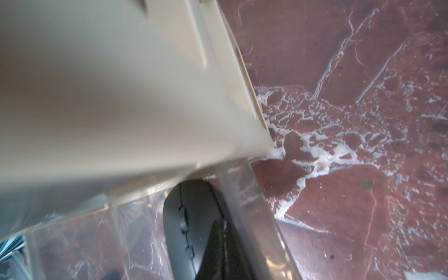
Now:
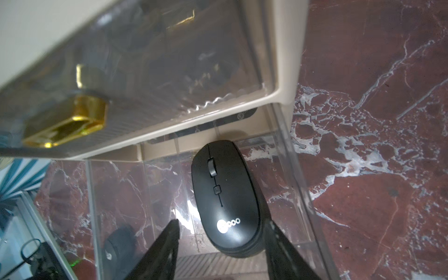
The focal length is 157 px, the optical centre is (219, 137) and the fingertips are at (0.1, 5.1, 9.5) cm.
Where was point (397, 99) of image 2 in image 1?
[352, 80]
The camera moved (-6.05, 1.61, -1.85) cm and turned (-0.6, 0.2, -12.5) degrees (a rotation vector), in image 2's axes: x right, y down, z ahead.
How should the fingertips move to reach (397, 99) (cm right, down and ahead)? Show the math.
Same point in image 1: (352, 80)
Lens distortion: small
With the camera's turn undone = (352, 80) rotated by (0.6, -0.2, 12.5) degrees = (361, 108)
Parallax in x = 361 - 397 = -36 px
Pixels from centre = 361 - 219 = 142 px
Depth = (focal length × move right - pixels from centre × move ahead) / parallax = (157 × (-6.05) - 142 × (-1.85)) / (-36) = (-949.85 - (-262.7)) / (-36) = -687.15 / (-36) = 19.1 cm
Right of the camera ≈ 21.6 cm
Down from the camera ≈ -4.4 cm
Offset = (right, down, depth) - fingertips = (21.6, -4.4, 19.1) - (0.1, 5.1, 9.5) = (21.5, -9.5, 9.6) cm
Between the fingers? no
